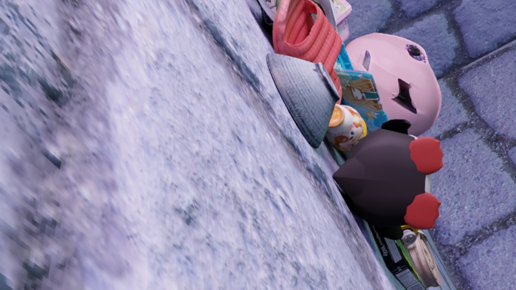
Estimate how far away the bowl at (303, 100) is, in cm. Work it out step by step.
Edges: (269, 53), (318, 147)
Physical size ≈ 13.6 cm
Apparent size = √((318 − 269)² + (147 − 53)²) = 106 px
Focal length ≈ 620 px
Depth = focal length × physical size / apparent size = 620 × 13.6 / 106 = 79.5 cm
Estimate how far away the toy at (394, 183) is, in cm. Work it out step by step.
Edges: (387, 121), (387, 233)
Physical size ≈ 15.8 cm
Apparent size = 233 − 121 = 112 px
Depth = focal length × physical size / apparent size = 620 × 15.8 / 112 = 87.5 cm
